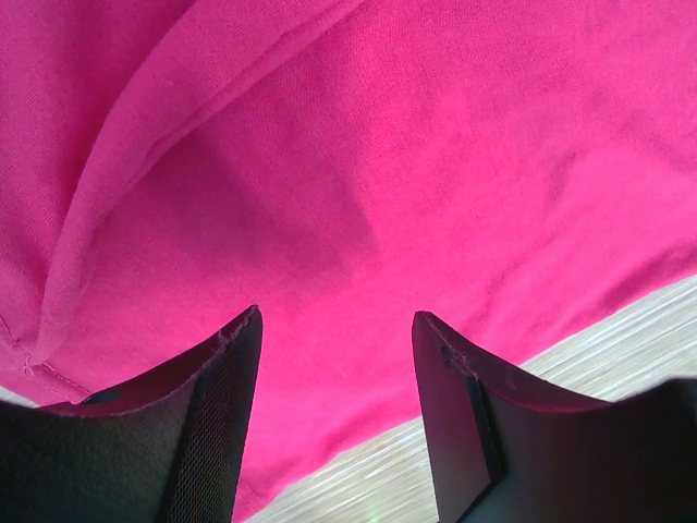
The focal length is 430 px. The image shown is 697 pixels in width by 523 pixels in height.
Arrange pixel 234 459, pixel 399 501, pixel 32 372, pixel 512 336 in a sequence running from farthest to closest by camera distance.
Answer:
pixel 399 501
pixel 512 336
pixel 32 372
pixel 234 459

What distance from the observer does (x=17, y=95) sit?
11.5 centimetres

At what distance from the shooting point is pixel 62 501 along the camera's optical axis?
0.158ft

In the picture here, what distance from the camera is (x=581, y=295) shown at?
224 millimetres

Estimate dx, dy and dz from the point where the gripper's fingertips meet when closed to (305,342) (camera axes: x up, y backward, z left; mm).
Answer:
(-18, -47, 17)

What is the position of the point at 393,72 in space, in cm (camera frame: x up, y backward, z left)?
(6.2, -13.8, -1.4)

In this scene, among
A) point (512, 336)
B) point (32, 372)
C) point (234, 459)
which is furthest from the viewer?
point (512, 336)

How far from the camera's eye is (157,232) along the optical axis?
0.148m

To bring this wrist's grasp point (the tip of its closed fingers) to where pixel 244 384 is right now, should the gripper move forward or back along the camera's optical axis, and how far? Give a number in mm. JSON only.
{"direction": "back", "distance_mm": 28}

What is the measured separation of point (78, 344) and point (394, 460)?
0.657ft

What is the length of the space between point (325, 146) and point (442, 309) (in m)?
0.103

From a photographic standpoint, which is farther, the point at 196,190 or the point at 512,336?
the point at 512,336

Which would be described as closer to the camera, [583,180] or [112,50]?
[112,50]

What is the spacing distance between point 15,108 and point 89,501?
11.3cm

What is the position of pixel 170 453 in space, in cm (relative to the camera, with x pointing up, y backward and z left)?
(-3.1, -6.9, 2.9)

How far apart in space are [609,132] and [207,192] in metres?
0.158

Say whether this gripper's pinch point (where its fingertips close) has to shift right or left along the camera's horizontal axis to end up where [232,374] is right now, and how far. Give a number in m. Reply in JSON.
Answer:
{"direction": "left", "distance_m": 0.026}

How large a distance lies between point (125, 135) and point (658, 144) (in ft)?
0.669

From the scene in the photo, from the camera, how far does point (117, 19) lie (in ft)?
0.364

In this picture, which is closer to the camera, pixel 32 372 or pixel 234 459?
pixel 234 459

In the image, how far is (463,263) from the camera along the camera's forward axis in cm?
19.3

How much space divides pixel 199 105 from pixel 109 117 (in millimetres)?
24

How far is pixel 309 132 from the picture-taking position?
142mm

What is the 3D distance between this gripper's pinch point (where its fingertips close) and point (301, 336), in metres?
0.050

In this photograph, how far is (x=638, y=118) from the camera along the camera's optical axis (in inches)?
6.73

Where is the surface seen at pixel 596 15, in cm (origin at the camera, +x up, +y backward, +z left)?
(8.4, -14.4, -8.4)

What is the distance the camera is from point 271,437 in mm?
232
